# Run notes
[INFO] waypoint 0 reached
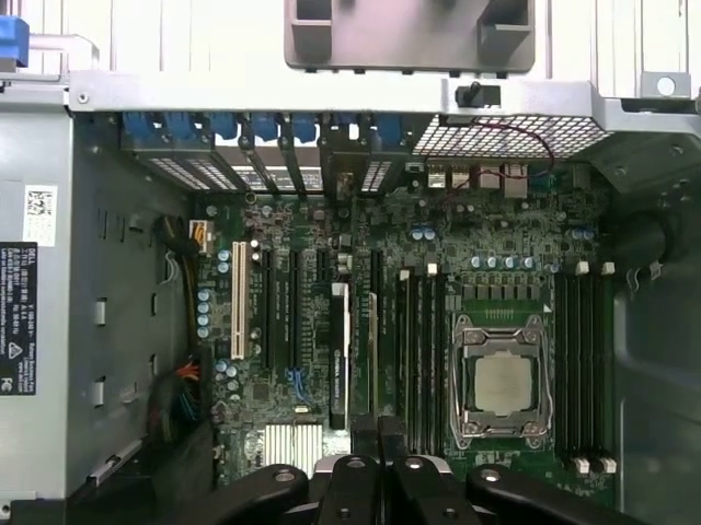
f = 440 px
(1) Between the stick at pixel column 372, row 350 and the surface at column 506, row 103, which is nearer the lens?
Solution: the surface at column 506, row 103
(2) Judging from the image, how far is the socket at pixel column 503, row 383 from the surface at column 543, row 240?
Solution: 11.6 cm
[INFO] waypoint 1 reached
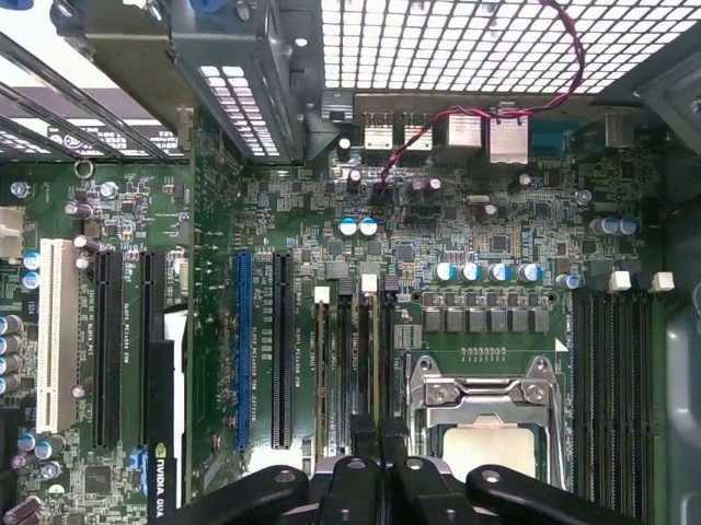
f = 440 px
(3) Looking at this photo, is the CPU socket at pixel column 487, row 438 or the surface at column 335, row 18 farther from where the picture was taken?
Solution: the CPU socket at pixel column 487, row 438
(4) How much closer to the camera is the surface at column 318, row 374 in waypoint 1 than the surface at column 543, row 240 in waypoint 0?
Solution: 13.8 cm
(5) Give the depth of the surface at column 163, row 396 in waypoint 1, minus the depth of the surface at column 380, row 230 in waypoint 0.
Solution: -19.9 cm
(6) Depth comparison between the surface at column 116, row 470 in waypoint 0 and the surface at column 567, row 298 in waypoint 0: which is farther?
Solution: the surface at column 567, row 298 in waypoint 0
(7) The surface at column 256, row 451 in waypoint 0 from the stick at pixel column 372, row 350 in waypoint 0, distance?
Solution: 11.6 cm
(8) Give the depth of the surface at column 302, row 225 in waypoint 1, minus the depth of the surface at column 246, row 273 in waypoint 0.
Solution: -11.4 cm
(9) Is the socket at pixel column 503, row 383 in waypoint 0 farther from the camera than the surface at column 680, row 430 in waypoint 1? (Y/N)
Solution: Y
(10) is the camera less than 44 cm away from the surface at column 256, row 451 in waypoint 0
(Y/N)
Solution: Y
